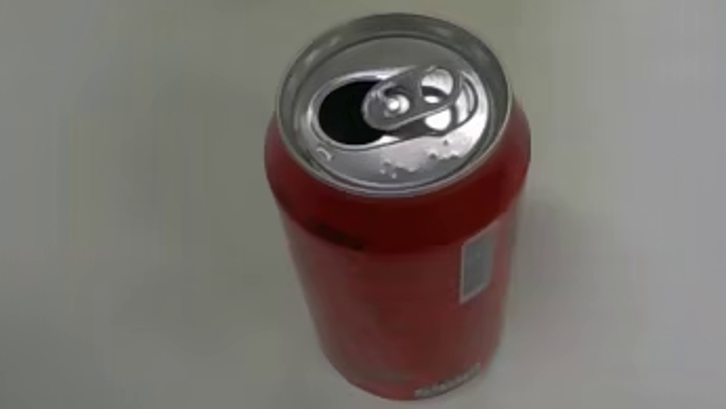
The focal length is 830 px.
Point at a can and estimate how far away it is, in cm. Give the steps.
Position in the image: (397, 229)
Opposite edges: (280, 207), (517, 207)
Apparent size = 517 − 280 = 237 px
True size ≈ 5.5 cm
Distance from the camera = focal length × true size / apparent size = 830 × 5.5 / 237 = 19.3 cm
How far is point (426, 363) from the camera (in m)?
0.25
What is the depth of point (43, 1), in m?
0.40
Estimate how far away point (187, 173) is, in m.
0.34
